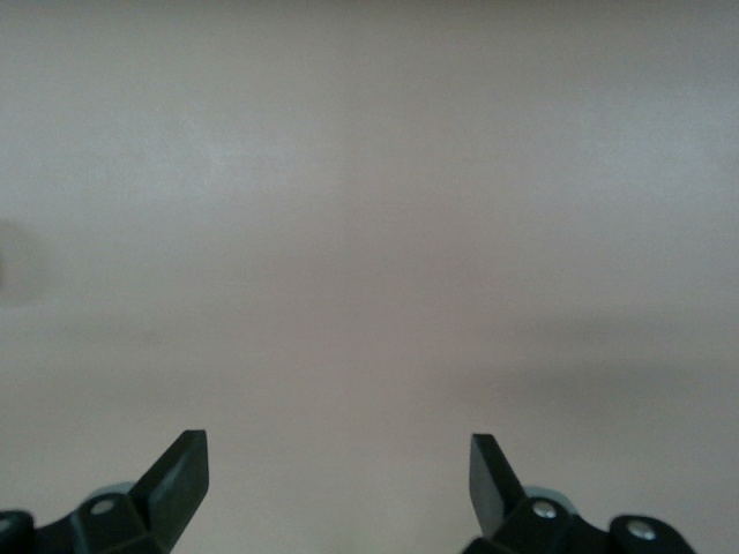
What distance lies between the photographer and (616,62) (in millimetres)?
534

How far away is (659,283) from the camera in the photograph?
0.564m

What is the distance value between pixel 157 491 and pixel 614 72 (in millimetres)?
626

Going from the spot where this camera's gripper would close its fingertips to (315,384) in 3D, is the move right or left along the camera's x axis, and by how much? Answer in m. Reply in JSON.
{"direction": "left", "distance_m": 0.066}

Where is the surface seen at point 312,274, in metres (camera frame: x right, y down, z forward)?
(-0.078, -0.006, 0.585)

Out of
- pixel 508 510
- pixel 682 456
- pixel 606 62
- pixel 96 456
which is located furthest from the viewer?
pixel 96 456

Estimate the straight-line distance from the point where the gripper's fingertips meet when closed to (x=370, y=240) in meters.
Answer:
0.426

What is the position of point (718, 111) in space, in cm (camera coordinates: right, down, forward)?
(41.8, -20.2, 53.4)

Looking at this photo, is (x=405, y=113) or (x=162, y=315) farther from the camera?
(x=162, y=315)

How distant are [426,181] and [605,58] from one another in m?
0.259

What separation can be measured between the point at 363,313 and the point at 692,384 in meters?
0.439

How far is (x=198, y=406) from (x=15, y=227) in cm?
34.7

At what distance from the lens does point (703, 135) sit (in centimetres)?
53.9

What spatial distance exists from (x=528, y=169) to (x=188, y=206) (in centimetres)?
43.8

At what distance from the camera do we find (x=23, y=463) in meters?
0.646

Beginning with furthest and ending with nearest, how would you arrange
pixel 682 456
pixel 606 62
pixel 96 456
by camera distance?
pixel 96 456 > pixel 682 456 > pixel 606 62

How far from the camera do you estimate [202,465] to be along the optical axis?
145mm

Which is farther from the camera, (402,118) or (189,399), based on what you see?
(189,399)

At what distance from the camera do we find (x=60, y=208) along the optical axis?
594 millimetres

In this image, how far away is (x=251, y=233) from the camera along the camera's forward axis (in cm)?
58.4

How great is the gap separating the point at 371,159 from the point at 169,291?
1.057ft

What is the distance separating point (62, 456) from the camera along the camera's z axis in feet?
2.103

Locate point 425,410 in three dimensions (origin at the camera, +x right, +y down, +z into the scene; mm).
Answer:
(71, 177, 602)

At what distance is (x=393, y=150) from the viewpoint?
0.561 m

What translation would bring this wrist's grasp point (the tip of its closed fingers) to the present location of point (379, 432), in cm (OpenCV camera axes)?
(2.0, 15.0, 44.5)

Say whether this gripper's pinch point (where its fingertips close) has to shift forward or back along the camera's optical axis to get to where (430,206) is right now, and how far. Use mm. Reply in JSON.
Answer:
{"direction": "forward", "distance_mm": 403}

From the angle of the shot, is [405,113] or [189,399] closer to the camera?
[405,113]
